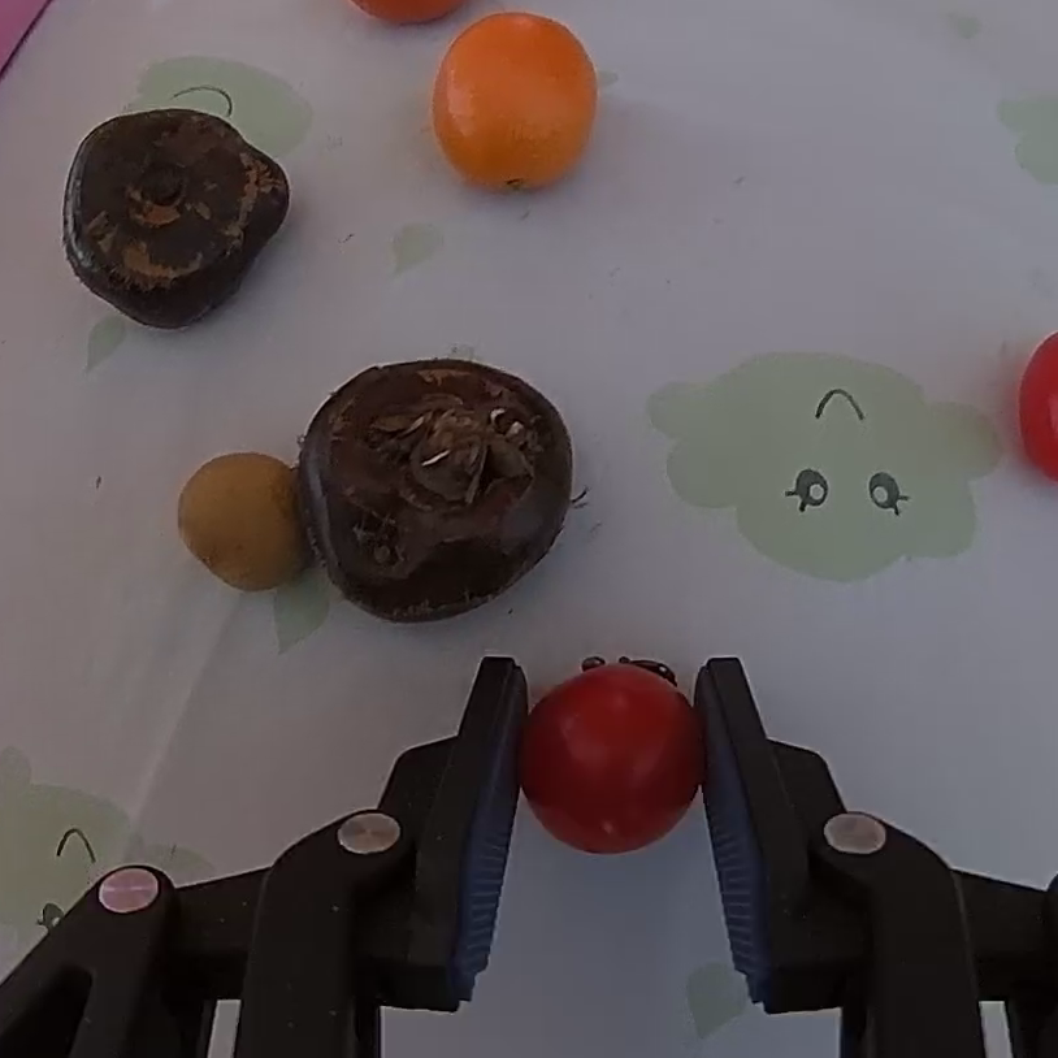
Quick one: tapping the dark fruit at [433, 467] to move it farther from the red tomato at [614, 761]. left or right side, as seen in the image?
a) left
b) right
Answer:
b
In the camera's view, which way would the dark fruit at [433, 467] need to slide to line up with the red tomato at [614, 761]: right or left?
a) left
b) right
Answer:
b
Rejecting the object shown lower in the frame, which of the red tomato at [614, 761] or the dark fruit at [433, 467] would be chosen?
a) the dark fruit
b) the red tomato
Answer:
a
